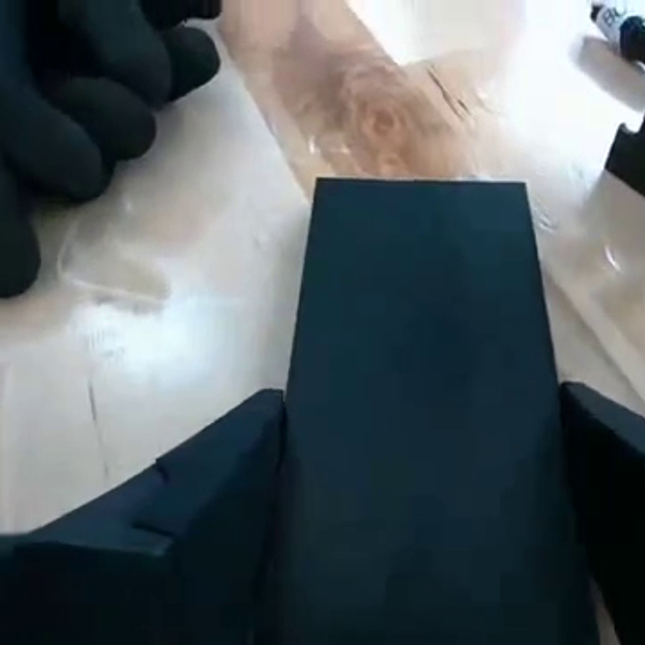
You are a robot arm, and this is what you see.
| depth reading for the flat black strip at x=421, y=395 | 0.10 metres. |
